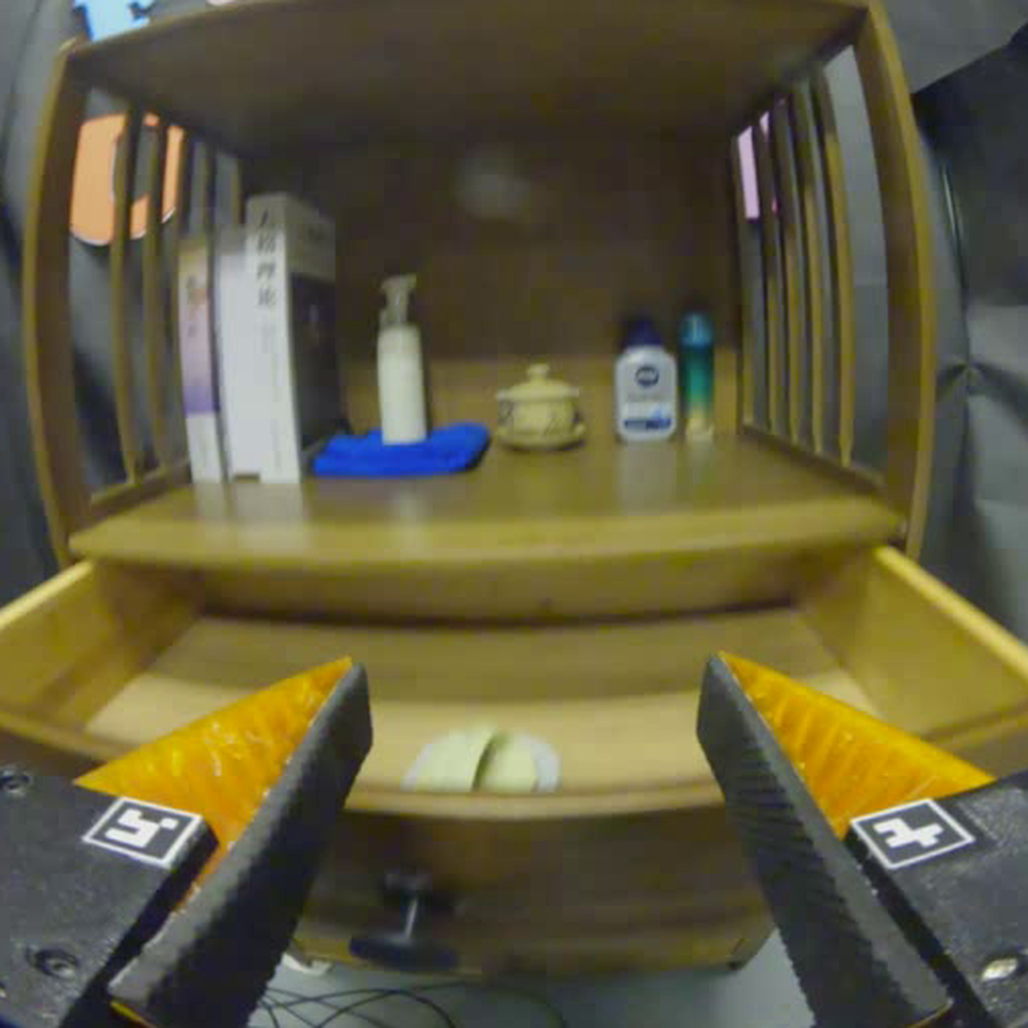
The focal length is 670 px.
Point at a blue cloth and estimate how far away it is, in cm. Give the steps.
Pixel: (354, 456)
Edge pixels: (312, 462), (486, 445)
Apparent span = sqrt((486 - 312)^2 + (462 - 445)^2) = 175 px
Real span: about 15.6 cm
Distance from the camera = focal length * real span / apparent span = 670 * 15.6 / 175 = 59.7 cm
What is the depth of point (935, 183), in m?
0.89
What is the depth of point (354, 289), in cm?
66.8
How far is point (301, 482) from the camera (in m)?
0.52
